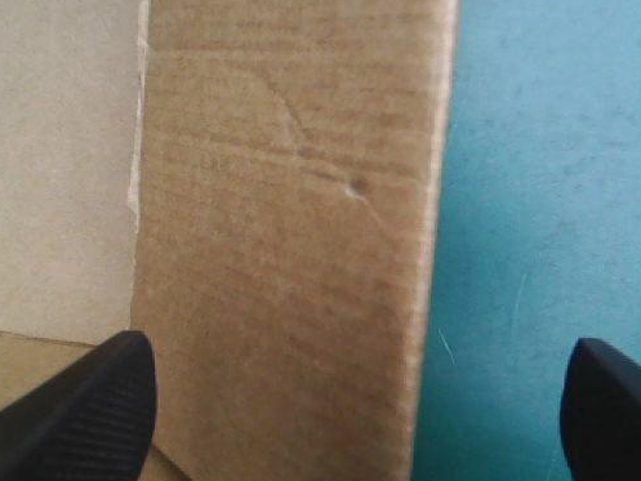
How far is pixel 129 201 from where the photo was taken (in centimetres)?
22.3

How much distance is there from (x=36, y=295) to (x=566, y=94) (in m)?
0.193

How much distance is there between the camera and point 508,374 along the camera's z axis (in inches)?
8.49

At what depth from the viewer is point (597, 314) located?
0.209 m

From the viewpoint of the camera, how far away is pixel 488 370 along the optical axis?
0.216m

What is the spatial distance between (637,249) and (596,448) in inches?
4.60

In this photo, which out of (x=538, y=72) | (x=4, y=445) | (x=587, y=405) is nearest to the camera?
(x=4, y=445)

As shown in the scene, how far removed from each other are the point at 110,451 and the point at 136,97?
0.142 metres

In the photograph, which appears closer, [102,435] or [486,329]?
[102,435]

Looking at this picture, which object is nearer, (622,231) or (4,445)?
(4,445)

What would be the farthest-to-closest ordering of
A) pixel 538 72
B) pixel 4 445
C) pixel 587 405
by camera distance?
1. pixel 538 72
2. pixel 587 405
3. pixel 4 445

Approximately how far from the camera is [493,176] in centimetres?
20.7

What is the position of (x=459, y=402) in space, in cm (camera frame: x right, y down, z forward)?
(4.8, 5.6, 22.0)

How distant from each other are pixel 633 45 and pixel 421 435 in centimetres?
14.7

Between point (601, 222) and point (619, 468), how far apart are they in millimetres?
122

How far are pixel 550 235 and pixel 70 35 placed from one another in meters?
0.174

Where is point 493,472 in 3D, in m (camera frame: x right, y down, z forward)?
(0.059, 0.080, 0.221)

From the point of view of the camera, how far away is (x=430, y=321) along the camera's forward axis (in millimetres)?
219

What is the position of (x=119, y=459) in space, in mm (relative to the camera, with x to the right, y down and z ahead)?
(-33, 36, 109)

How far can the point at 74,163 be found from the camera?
0.224 metres

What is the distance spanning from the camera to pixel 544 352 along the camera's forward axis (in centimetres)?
21.3

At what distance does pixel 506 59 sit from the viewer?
20.2 centimetres
